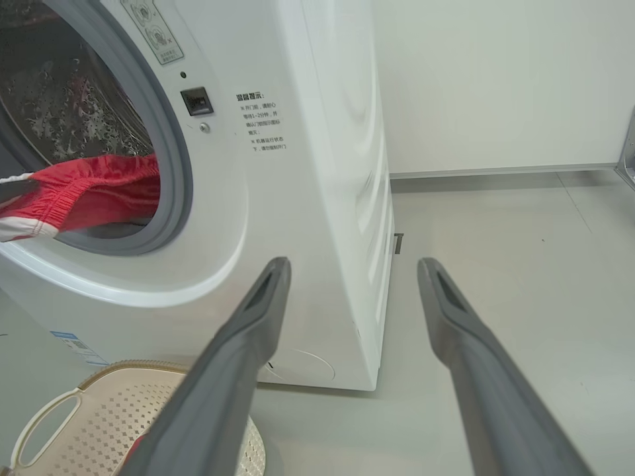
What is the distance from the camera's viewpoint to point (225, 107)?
0.26 m

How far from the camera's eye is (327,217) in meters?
0.29

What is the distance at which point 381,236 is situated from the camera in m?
0.58

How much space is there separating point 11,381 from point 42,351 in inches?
3.21

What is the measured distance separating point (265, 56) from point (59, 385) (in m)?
0.78

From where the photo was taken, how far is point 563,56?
64.4 centimetres

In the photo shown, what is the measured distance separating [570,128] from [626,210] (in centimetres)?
23.0

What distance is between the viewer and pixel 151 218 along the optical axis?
39.0cm

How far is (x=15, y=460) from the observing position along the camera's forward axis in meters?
0.36

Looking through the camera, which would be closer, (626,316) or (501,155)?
(626,316)

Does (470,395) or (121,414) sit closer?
(470,395)

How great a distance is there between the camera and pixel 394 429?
444mm

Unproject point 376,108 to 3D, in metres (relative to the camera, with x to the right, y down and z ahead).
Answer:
(0.102, -0.232, 0.590)

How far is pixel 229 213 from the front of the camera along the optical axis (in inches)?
13.01

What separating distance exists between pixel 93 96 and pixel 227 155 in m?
0.53

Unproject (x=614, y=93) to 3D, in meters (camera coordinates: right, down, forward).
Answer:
(0.635, -0.312, 0.656)

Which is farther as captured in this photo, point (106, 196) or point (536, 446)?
point (106, 196)
